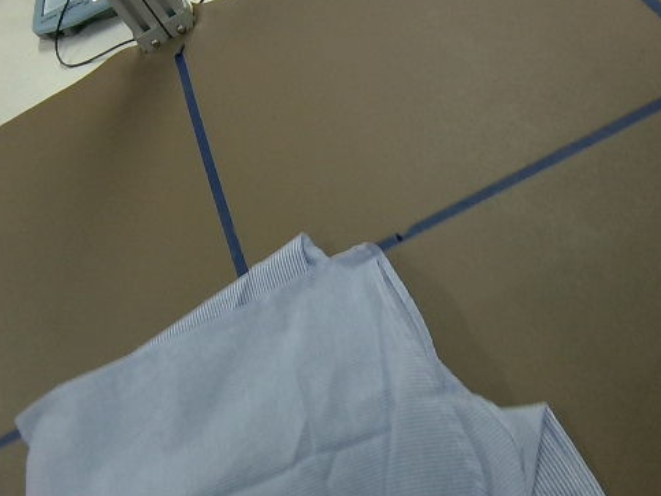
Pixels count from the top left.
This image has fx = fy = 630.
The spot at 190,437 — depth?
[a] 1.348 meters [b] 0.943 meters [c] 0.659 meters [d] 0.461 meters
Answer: d
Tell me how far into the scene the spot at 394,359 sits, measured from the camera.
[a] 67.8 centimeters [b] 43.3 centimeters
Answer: b
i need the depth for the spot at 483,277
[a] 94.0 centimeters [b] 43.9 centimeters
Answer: b
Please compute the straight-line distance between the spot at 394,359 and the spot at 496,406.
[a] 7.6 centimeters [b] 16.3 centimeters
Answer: a
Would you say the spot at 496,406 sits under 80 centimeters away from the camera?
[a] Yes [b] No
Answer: a
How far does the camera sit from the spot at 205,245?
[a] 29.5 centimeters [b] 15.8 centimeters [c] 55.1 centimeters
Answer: c
